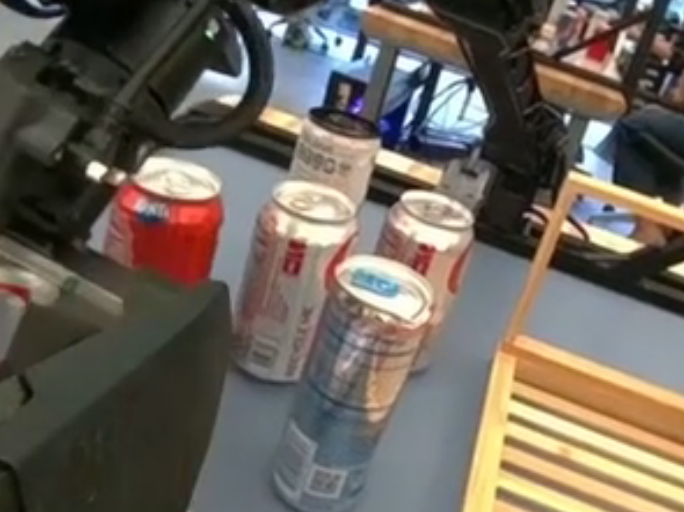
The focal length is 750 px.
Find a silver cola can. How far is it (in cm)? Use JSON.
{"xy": [307, 221], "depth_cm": 45.7}
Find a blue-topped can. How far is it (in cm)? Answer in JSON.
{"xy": [379, 304], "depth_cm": 36.2}
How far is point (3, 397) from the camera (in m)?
0.070
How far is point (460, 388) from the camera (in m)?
0.547
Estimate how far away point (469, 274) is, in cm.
71.8
